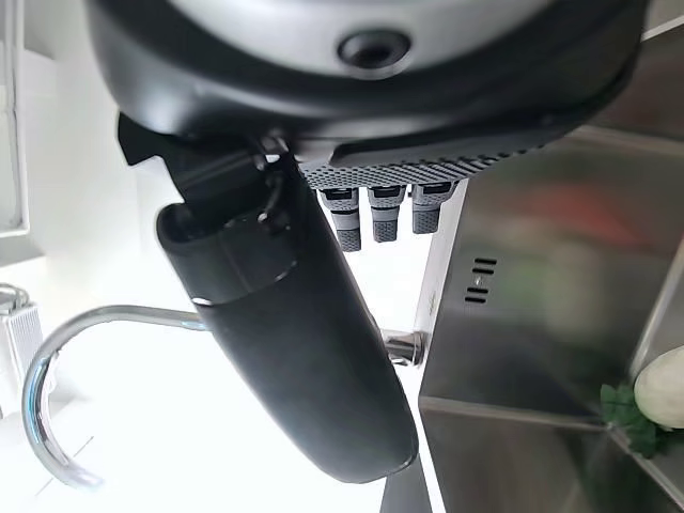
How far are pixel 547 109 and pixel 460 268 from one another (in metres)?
0.255

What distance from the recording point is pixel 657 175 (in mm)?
249

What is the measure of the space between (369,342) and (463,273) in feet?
0.824

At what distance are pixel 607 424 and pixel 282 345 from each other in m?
0.390

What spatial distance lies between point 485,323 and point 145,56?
323 mm

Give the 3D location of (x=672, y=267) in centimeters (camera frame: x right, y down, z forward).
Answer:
(28.0, 0.0, 26.9)

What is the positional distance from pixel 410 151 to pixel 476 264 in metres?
0.258

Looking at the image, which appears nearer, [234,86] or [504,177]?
[234,86]

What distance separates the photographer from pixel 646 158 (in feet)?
0.809

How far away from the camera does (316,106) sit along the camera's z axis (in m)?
0.048

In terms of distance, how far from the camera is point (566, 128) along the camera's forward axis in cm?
5.7

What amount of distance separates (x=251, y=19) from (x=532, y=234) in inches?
11.73

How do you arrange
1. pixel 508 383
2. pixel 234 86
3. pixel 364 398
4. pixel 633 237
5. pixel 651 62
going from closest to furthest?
pixel 234 86
pixel 364 398
pixel 651 62
pixel 633 237
pixel 508 383

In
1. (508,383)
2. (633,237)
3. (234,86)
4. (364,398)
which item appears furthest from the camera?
(508,383)

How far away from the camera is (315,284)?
6.3 centimetres

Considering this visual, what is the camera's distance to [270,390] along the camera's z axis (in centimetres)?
6.9

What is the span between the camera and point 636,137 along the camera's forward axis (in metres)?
0.242

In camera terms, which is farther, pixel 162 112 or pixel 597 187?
pixel 597 187

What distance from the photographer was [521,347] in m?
0.309

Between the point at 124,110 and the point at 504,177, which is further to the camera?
the point at 504,177

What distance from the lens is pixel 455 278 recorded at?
0.984 ft

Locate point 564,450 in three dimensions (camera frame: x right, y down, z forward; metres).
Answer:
(0.210, 0.172, 0.303)

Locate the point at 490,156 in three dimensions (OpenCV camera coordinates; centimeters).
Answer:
(3.0, -2.2, 6.5)
